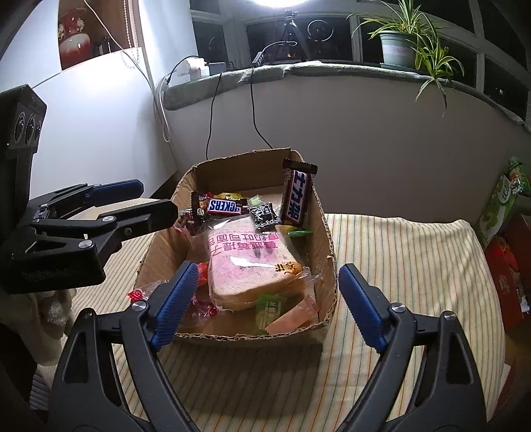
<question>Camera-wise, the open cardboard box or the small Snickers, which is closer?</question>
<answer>The open cardboard box.</answer>
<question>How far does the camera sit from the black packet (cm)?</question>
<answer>22 centimetres.</answer>
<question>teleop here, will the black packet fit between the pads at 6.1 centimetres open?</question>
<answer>Yep.</answer>
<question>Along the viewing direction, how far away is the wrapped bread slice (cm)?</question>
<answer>18 centimetres.</answer>
